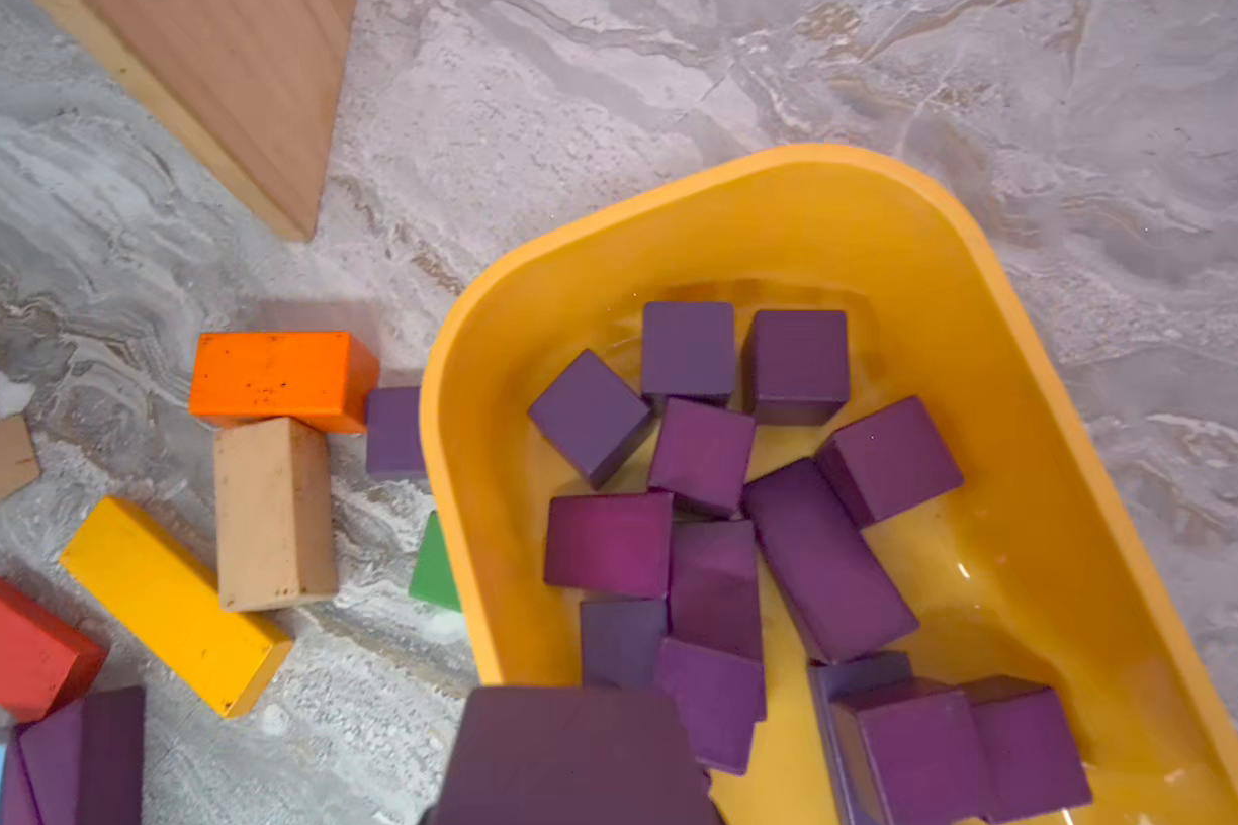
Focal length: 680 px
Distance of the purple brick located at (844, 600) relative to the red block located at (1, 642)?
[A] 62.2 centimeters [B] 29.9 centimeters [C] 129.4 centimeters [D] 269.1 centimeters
B
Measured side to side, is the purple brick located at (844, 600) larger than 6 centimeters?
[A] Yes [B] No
B
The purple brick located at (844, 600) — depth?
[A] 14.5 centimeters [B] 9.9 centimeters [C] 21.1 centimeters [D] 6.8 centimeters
C
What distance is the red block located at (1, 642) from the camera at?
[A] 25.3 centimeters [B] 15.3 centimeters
A
